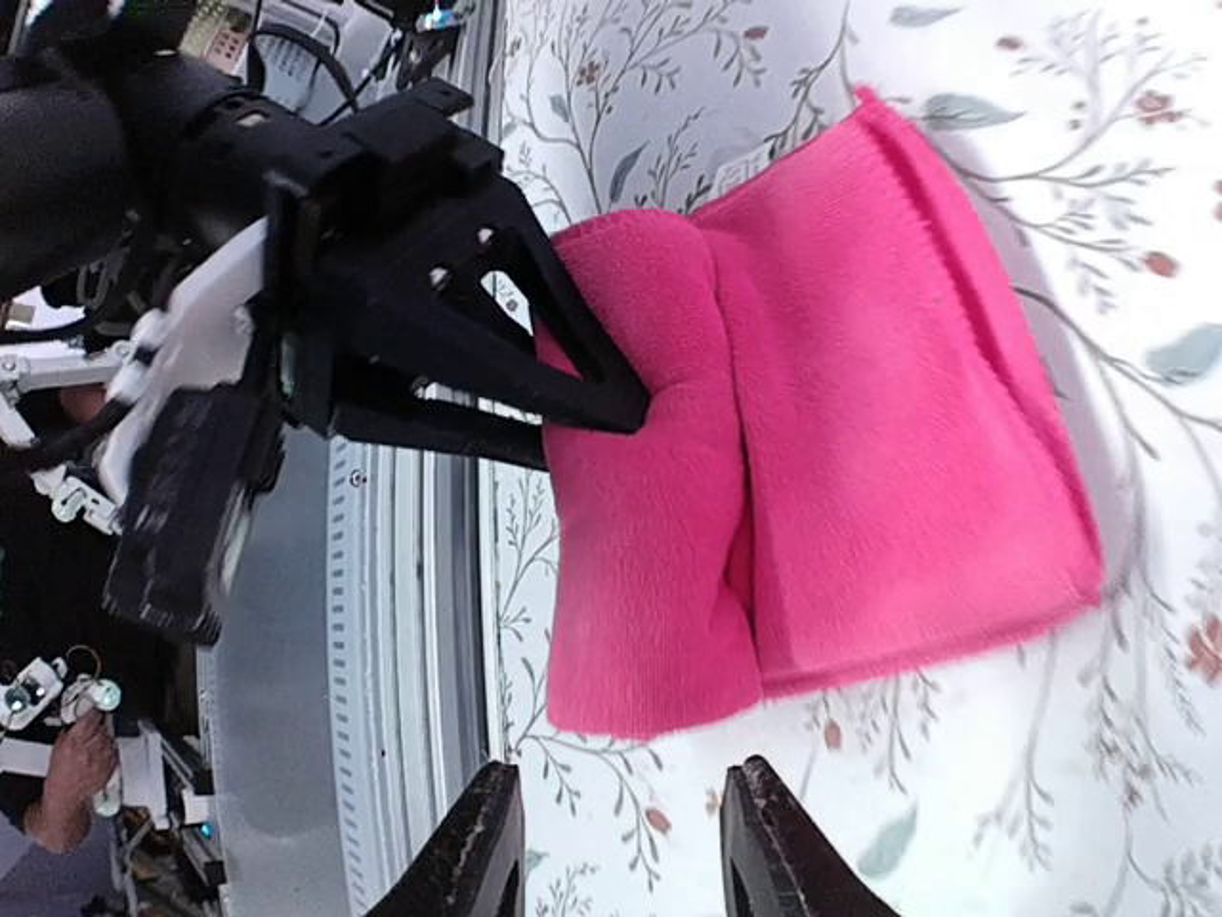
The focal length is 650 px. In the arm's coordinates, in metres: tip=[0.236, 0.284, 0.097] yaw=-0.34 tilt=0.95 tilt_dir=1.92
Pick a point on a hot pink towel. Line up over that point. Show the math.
Hot pink towel: at (846, 497)
Where the gripper would land: (843, 704)
Gap right in the picture ≈ 0.011 m
Gap up in the picture ≈ 0.054 m
Picture right, in the arm's axes = (cos(yaw), sin(yaw)) = (cos(-0.34), sin(-0.34)) = (0.943, -0.333)
Picture up, in the arm's axes = (-sin(yaw), cos(yaw)) = (0.333, 0.943)
Move = gap right · picture right + gap up · picture up = 0.011 · (0.943, -0.333) + 0.054 · (0.333, 0.943) = (0.028, 0.047) m
Target = tip + move = (0.236, 0.284) + (0.028, 0.047) = (0.264, 0.331) m
Distance to move = √(0.028² + 0.047²) = 0.055 m
Lined up before the move (within 0.02 m)? 0.055 ≥ 0.02, so no
